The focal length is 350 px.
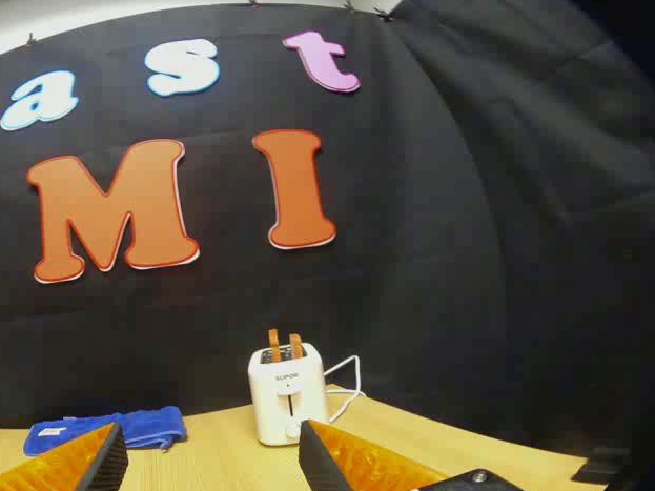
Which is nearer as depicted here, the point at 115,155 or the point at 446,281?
the point at 115,155

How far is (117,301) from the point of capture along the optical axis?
59.0 centimetres

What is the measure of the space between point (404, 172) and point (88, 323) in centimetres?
89.6

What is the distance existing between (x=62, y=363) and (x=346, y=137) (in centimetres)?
96.2

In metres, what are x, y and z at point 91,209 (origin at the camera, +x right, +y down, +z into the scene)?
(-0.489, -0.101, 0.588)

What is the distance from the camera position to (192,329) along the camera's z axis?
0.661 meters

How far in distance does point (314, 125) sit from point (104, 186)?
56.0 cm

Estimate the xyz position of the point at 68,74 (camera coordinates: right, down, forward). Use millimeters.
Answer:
(-615, -565, 601)

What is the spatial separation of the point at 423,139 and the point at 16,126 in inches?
42.99

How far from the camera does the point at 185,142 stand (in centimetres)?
70.1

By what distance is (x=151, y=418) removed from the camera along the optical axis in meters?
0.530

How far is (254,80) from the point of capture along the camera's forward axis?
802 mm

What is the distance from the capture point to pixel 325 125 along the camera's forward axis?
0.878 metres

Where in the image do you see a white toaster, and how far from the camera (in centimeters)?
[285, 395], 46.7 centimeters

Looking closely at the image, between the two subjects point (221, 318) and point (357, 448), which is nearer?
point (357, 448)

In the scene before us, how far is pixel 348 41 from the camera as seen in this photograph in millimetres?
970

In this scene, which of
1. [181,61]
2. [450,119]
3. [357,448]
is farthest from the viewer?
[450,119]

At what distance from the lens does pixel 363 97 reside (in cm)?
95.9
